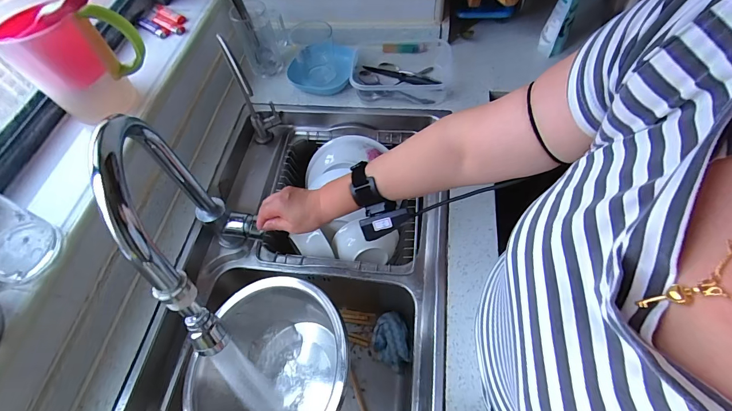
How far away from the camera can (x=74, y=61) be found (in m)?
0.495

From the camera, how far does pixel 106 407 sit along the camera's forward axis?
473mm

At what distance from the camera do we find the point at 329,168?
69.6 centimetres

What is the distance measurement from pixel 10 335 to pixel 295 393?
35.8cm

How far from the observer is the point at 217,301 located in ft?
2.035

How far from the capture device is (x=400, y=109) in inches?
27.95

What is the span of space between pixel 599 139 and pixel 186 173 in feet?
1.533

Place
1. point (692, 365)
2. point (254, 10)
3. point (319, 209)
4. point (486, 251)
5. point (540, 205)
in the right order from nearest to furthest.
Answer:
1. point (692, 365)
2. point (540, 205)
3. point (319, 209)
4. point (486, 251)
5. point (254, 10)

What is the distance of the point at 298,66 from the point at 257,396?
62.2 cm

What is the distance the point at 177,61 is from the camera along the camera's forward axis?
65.4 cm

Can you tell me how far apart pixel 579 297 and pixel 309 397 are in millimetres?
577

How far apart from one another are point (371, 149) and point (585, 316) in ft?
1.785

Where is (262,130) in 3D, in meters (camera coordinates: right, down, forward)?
(-0.217, -0.156, 0.728)

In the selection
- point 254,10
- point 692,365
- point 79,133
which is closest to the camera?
point 692,365

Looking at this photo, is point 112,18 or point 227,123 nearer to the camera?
point 112,18

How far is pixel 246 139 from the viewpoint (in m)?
0.732

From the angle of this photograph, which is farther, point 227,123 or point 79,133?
point 227,123

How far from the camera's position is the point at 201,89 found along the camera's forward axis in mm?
733

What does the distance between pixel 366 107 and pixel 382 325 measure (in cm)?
44.1

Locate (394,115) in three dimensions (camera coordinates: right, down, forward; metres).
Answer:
(0.058, -0.184, 0.711)

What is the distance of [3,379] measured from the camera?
0.403 meters

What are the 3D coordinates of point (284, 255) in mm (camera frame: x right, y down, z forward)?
(-145, 90, 625)
